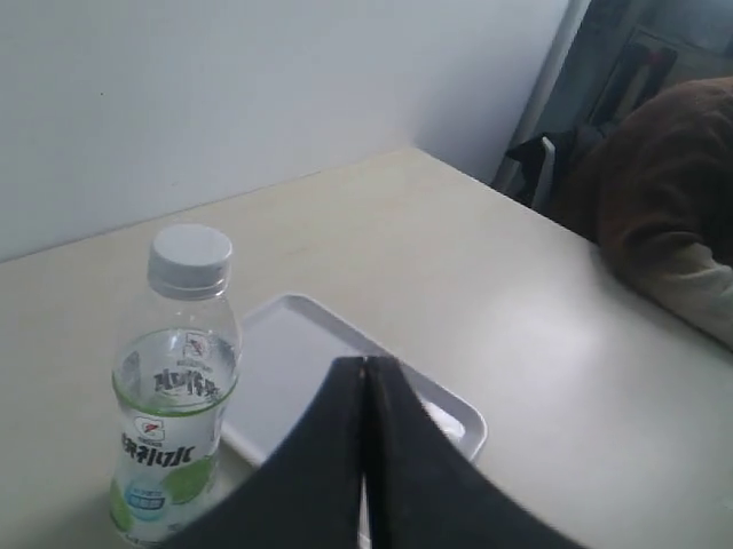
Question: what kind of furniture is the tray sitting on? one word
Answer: Table

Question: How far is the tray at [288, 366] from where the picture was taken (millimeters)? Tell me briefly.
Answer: It's roughly 541 millimetres from the lens.

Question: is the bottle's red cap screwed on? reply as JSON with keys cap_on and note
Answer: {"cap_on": true, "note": "the cap is white, not red"}

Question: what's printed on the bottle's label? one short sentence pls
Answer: It has dark Chinese characters with a green patch below them.

